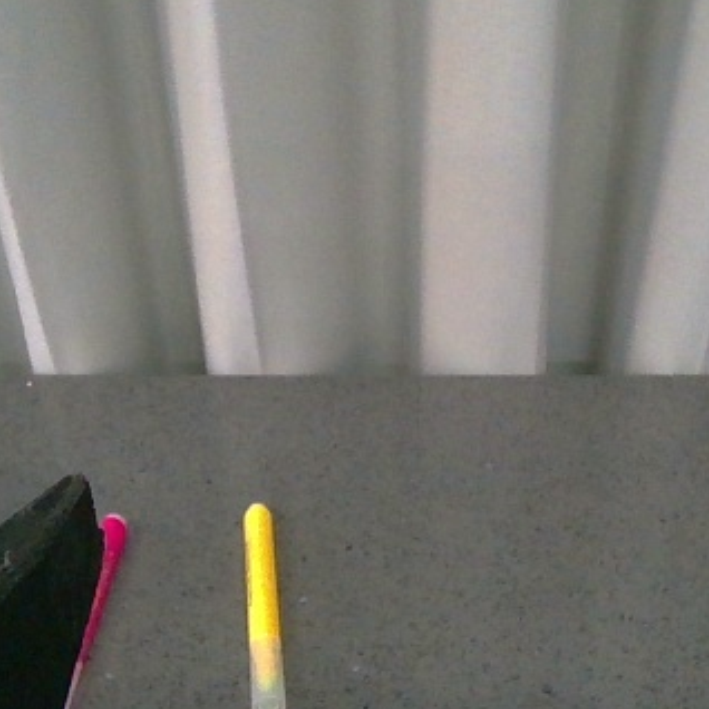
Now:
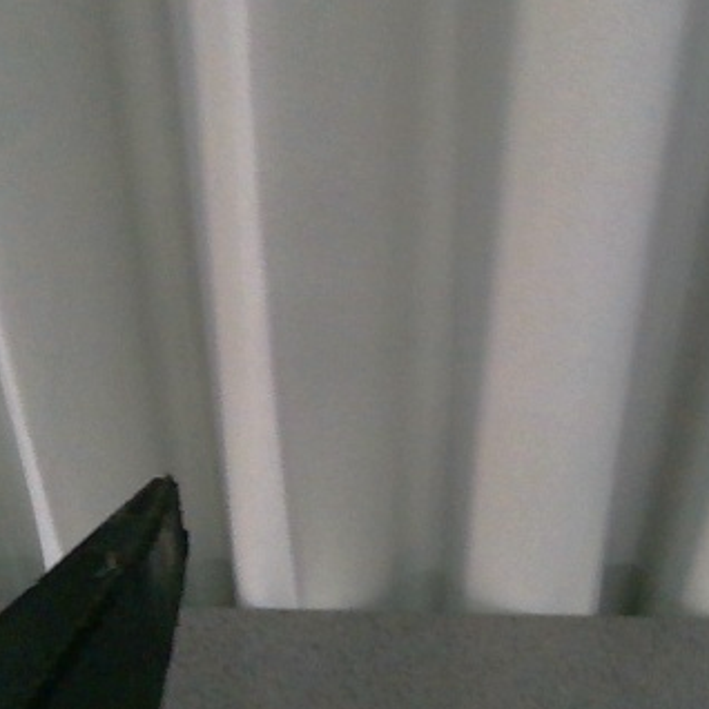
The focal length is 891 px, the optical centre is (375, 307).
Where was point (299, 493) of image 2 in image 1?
[258, 247]
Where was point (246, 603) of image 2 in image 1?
[214, 368]
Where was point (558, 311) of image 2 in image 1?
[486, 40]
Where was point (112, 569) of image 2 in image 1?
on the gripper
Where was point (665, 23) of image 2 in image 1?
out of view
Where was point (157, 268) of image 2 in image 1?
[121, 32]
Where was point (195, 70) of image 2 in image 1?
out of view
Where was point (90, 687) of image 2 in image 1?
on the gripper
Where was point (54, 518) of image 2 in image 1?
[31, 275]
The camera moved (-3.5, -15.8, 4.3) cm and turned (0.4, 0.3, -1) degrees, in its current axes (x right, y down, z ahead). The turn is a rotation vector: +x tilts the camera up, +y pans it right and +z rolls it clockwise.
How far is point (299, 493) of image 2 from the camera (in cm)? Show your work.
Same point in image 1: (258, 247)
Lens distortion: small
Corrected for the turn = (258, 247) rotated by (-0.4, -0.3, 1) degrees = (254, 251)
Parallax in y = 251 - 493 = -242 px
Pixels from centre = 251 - 307 = -56 px
Depth = (focal length * move down - pixels from centre * move ahead) / parallax = (891 * (-15.8) - (-56) * 4.3) / (-242) = (-14077.8 - (-240.8)) / (-242) = -13837 / (-242) = 57.2 cm
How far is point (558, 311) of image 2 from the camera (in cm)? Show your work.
Same point in image 1: (486, 40)
Lens distortion: small
Corrected for the turn = (486, 40) rotated by (-0.4, -0.3, 1) degrees = (486, 49)
Parallax in y = 49 - 311 = -262 px
Pixels from centre = 49 - 307 = -258 px
Depth = (focal length * move down - pixels from centre * move ahead) / parallax = (891 * (-15.8) - (-258) * 4.3) / (-262) = (-14077.8 - (-1109.4)) / (-262) = -12968.4 / (-262) = 49.5 cm
